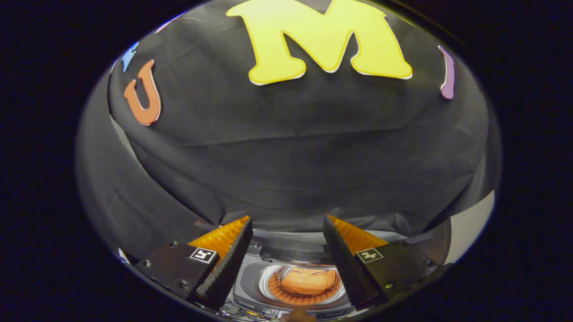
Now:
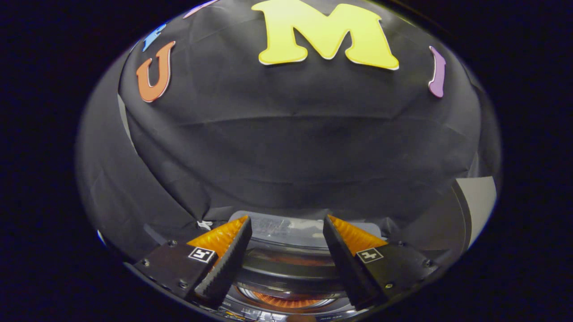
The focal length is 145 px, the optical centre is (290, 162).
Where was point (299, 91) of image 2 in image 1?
[303, 108]
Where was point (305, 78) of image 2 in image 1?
[306, 96]
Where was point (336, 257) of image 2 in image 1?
on the gripper
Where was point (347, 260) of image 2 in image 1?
on the gripper
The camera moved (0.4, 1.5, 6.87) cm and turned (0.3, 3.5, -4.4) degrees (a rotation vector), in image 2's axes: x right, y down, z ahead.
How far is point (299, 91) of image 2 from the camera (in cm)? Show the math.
Same point in image 1: (303, 108)
Lens distortion: too large to triangulate
Estimated depth ≈ 24.2 cm
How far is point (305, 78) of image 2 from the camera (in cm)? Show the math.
Same point in image 1: (306, 96)
Lens distortion: too large to triangulate
Estimated depth ≈ 21.9 cm
